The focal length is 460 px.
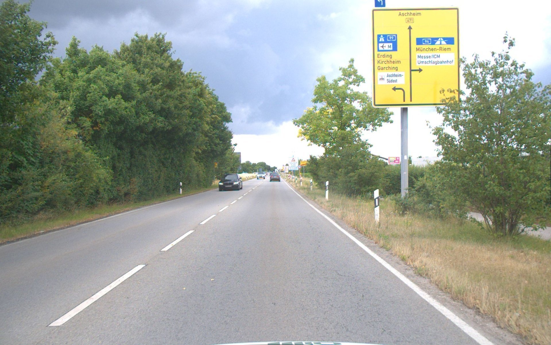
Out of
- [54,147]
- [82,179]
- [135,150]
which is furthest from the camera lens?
[135,150]

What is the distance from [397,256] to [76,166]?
1411cm

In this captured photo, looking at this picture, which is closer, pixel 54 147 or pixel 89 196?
pixel 54 147

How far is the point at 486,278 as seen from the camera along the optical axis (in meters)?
6.11

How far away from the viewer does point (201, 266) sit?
7644 millimetres

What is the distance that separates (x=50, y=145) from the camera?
15.7 meters

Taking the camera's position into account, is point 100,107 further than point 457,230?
Yes

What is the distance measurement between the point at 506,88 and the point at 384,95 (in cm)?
866

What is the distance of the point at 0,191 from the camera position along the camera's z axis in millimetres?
13251

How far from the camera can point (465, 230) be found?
11.0m

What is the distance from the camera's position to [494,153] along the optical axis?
8299mm

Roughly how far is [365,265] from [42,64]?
10.7 meters

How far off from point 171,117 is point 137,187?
447 cm

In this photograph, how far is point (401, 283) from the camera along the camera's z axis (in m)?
6.49

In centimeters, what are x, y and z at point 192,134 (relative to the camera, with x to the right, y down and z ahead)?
(-657, -253, 3468)

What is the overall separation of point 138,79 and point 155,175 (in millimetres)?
6698

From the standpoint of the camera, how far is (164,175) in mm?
32225

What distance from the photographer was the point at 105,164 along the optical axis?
21318 millimetres

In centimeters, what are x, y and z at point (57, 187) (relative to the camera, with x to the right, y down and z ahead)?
(-757, 58, 1579)

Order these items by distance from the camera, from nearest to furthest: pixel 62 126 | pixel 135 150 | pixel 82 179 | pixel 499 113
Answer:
pixel 499 113
pixel 62 126
pixel 82 179
pixel 135 150

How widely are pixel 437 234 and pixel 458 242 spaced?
1.22 m

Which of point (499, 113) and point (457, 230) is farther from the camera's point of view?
point (457, 230)

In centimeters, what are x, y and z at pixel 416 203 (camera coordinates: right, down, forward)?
(471, 112, 1596)
